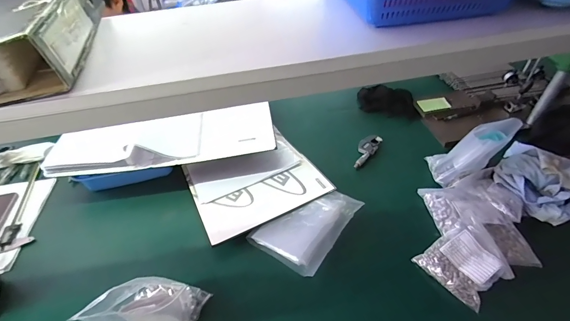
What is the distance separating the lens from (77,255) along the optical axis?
0.78m

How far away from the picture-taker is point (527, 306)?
1.16m

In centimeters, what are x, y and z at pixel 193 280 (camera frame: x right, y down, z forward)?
(-20.4, 26.8, 69.5)

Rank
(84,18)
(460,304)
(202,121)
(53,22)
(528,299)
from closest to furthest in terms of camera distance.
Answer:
(53,22), (84,18), (460,304), (202,121), (528,299)

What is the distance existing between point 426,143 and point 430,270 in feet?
1.50

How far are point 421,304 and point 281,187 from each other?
1.376 feet

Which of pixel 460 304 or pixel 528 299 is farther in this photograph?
pixel 528 299

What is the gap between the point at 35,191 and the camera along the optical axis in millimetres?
936

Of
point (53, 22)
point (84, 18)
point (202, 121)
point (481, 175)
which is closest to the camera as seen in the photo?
point (53, 22)

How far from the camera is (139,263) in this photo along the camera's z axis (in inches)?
29.82

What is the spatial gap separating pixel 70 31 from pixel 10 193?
0.81 meters

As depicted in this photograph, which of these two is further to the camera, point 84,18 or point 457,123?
point 457,123

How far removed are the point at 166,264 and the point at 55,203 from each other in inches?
17.07

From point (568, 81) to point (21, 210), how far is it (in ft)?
6.02

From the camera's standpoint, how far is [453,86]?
1.25 metres

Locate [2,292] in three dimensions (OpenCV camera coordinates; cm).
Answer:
(-65.0, 30.4, 71.1)

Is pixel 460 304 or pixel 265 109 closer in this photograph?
pixel 460 304

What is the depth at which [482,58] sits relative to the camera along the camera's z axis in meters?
1.06

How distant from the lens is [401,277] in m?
0.68

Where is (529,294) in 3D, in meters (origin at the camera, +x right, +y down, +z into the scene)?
(0.892, 0.487, 1.142)

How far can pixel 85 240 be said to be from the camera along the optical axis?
814 mm

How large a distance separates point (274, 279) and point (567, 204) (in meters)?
0.66

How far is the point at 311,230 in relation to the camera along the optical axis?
733 millimetres
